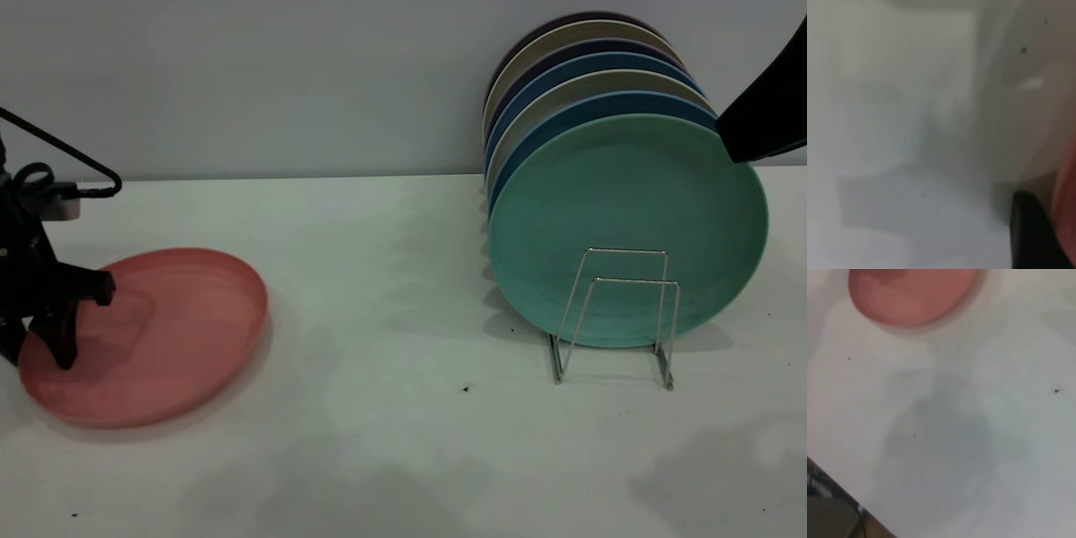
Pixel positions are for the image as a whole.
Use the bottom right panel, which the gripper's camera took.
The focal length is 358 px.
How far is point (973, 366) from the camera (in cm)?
45.7
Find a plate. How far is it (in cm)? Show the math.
Pixel: (911, 293)
Opposite edges: (851, 298), (964, 298)
Size in pixels = 964 - 851 = 113 px
True size ~ 16.5 cm
Distance = focal length * true size / size in pixels = 358 * 16.5 / 113 = 52.3 cm
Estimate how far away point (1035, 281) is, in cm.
47.0
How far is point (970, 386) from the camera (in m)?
0.450
